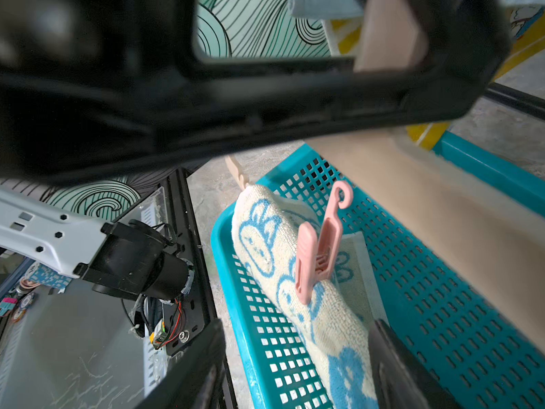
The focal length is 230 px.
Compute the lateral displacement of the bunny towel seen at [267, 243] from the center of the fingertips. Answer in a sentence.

The left/right gap between the gripper fingers and the bunny towel seen at [267, 243] measures 0.8 inches to the left.

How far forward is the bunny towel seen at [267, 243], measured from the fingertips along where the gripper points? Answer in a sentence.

The forward distance from the fingertips along the gripper's axis to the bunny towel seen at [267, 243] is 3.4 inches.

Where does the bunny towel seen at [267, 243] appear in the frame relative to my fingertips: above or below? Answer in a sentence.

The bunny towel seen at [267, 243] appears above the fingertips in the frame.

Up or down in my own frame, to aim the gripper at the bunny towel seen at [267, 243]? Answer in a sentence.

In gripper coordinates, the vertical direction toward the bunny towel seen at [267, 243] is down.

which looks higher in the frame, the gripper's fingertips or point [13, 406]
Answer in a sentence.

In the frame, the gripper's fingertips appear higher than point [13, 406].

